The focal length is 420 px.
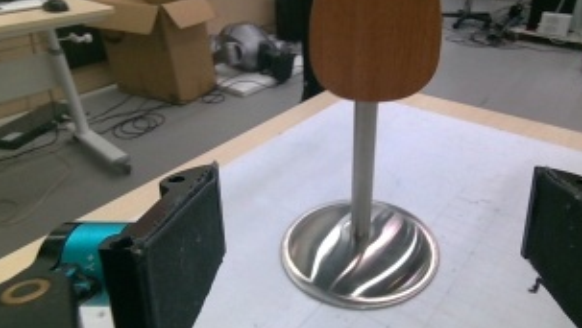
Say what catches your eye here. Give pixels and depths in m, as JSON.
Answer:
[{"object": "blade", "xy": [373, 18], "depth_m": 0.231}]

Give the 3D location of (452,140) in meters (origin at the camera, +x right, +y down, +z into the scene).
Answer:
(0.227, -0.033, 0.567)

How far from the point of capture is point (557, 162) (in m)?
0.507

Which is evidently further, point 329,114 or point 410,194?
point 329,114

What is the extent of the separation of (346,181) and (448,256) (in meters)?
0.158

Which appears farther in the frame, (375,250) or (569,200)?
(375,250)

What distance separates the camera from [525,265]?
35.8 cm

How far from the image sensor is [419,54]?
0.780ft

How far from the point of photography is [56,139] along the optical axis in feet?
6.785

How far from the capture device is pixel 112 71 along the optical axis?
99.74 inches

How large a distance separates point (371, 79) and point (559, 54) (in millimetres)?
3428

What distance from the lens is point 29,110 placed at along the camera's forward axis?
231.8cm

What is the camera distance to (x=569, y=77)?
8.258 feet

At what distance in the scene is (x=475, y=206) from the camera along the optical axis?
1.436 feet

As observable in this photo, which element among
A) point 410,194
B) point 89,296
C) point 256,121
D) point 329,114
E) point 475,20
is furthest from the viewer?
point 475,20

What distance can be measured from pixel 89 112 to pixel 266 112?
946 mm

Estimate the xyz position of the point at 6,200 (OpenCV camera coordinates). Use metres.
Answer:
(-1.050, 0.137, 1.652)

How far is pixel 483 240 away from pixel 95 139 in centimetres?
182.9
